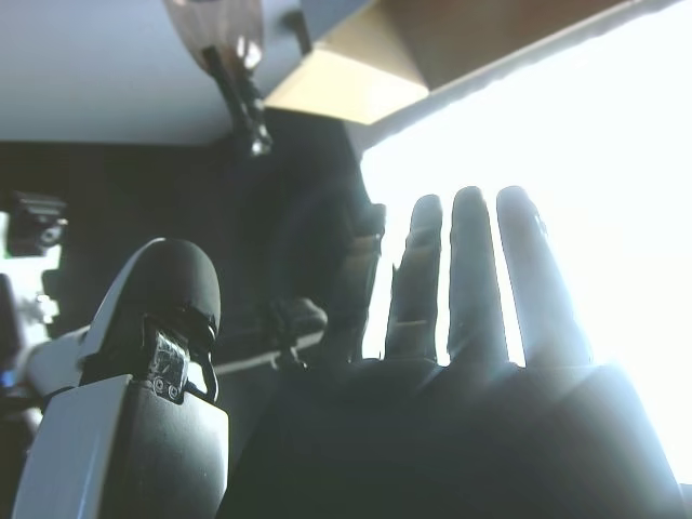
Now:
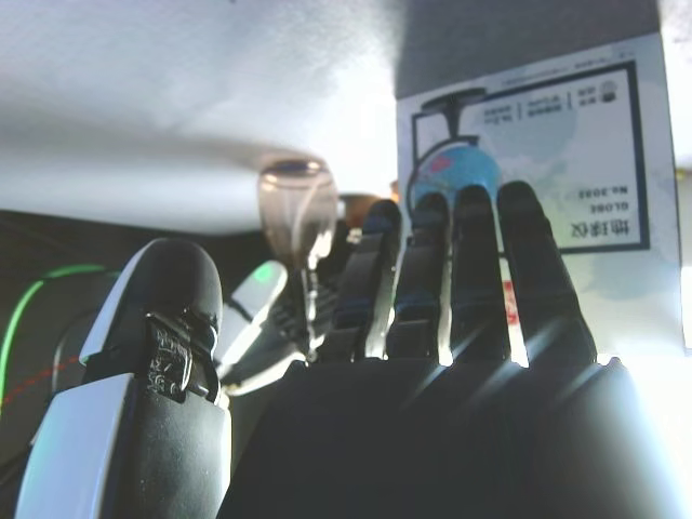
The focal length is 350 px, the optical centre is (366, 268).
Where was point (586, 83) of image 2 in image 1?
out of view
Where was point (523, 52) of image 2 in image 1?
out of view
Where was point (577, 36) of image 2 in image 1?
out of view
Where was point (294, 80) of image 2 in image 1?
out of view
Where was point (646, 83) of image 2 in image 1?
out of view
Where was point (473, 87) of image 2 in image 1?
out of view
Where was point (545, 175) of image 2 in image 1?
out of view
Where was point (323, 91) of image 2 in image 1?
out of view
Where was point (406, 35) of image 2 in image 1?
out of view
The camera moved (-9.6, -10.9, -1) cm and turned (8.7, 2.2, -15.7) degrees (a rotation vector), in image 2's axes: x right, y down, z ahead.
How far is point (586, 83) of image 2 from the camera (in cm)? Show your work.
Same point in image 1: out of view, so can't triangulate
Depth ≈ 18.3 cm
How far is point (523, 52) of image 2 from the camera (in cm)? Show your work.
Same point in image 1: out of view, so can't triangulate
Depth ≈ 18.7 cm
